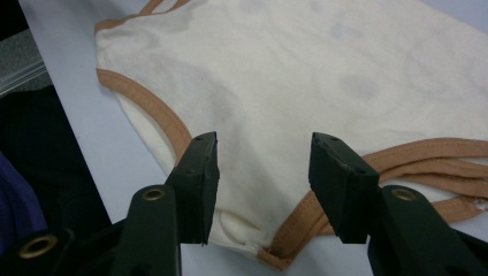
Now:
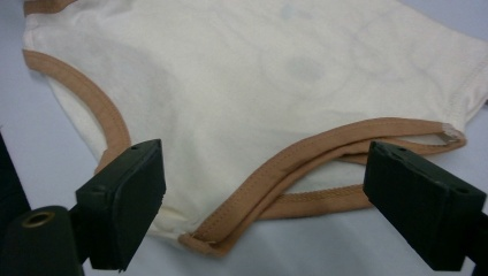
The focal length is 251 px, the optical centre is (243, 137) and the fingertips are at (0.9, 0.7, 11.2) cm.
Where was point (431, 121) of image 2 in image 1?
out of view
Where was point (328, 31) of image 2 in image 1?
[381, 49]
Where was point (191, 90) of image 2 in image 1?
[250, 106]
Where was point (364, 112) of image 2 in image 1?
[422, 131]
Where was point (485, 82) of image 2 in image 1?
out of view
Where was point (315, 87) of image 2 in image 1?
[371, 106]
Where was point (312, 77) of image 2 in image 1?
[367, 95]
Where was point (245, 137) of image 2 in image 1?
[304, 152]
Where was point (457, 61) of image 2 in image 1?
out of view
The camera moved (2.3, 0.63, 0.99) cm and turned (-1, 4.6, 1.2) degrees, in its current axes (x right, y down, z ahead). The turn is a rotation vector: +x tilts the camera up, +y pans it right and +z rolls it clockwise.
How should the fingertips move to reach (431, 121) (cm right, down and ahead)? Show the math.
Same point in image 1: out of view, so can't triangulate
Estimated depth ~ 13.3 cm
Right of the camera = (x - centre x) * depth / focal length = (431 - 243) * 13.3 / 251 = 10.0 cm
Down from the camera = (y - centre y) * depth / focal length = (121 - 137) * 13.3 / 251 = -0.8 cm
From the fingertips = (right, down, depth) - fingertips = (10.0, -0.8, 13.3) - (0.9, 0.7, 11.2) = (9.1, -1.5, 2.1) cm
Between the fingers? no
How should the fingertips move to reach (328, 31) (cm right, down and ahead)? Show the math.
Same point in image 1: (381, 49)
Lens distortion: small
With the camera's turn undone = (381, 49) rotated by (1, -4.6, -1.2) degrees = (355, 45)
Disparity in x = 355 - 328 = 27 px
Pixels from centre = 355 - 243 = 112 px
Depth = (focal length * move right - pixels from centre * move ahead) / disparity = (251 * 2.3 - 112 * 0.99) / 27 = (577.3 - 110.88) / 27 = 466.42 / 27 = 17.3 cm
Right of the camera = (x - centre x) * depth / focal length = (328 - 243) * 17.3 / 251 = 5.9 cm
Down from the camera = (y - centre y) * depth / focal length = (31 - 137) * 17.3 / 251 = -7.3 cm
From the fingertips = (right, down, depth) - fingertips = (5.9, -7.3, 17.3) - (0.9, 0.7, 11.2) = (5.0, -8.0, 6.1) cm
Between the fingers? no
